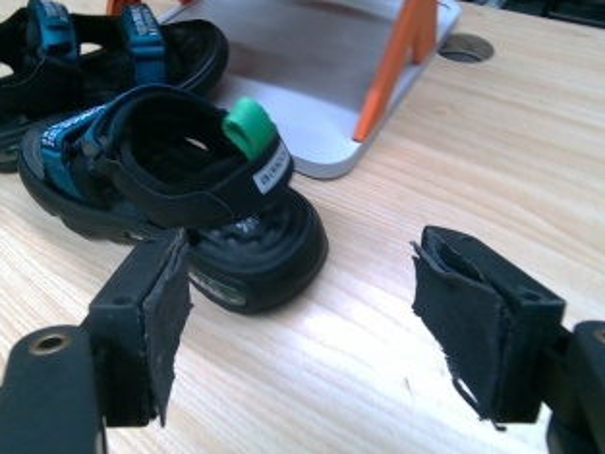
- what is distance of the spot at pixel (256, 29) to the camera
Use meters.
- 0.370 metres
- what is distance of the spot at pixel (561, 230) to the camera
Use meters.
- 0.247 metres
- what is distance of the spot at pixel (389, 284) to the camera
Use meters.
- 0.223 metres
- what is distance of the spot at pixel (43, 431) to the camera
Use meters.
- 0.047 metres
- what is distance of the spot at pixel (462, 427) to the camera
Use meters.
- 0.181 metres
